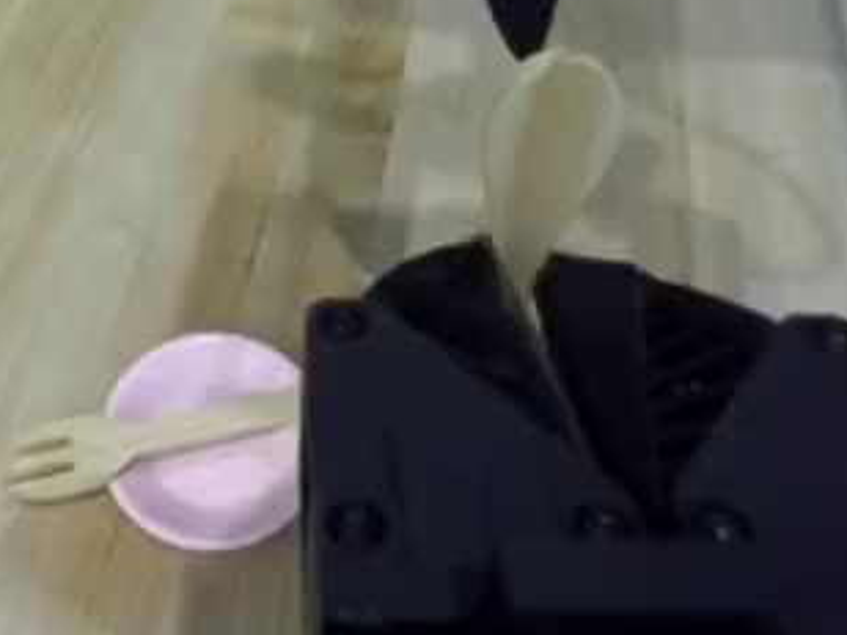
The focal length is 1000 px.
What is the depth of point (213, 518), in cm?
33.8
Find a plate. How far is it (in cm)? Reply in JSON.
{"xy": [213, 479], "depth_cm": 34.8}
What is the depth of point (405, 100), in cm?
47.0
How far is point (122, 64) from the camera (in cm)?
46.7
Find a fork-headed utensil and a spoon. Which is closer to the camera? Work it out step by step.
Fork-headed utensil: at (147, 435), depth ~ 34.2 cm
Spoon: at (543, 166), depth ~ 19.7 cm
Depths: 19.7 < 34.2
Closer: spoon
